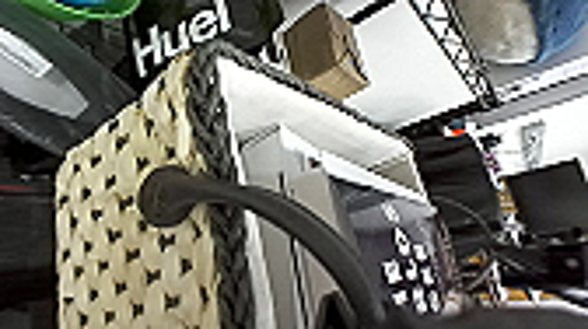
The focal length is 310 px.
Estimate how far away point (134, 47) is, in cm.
47.6
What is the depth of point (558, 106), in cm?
177.6
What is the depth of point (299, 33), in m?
0.673
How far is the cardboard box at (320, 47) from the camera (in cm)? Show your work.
Actual span: about 19.6 cm
Edge pixels: (295, 22), (360, 87)
Apparent span = sqrt((360 - 295)^2 + (87 - 22)^2) = 92 px
Distance from the camera = focal length * actual span / apparent span = 310 * 19.6 / 92 = 66.0 cm
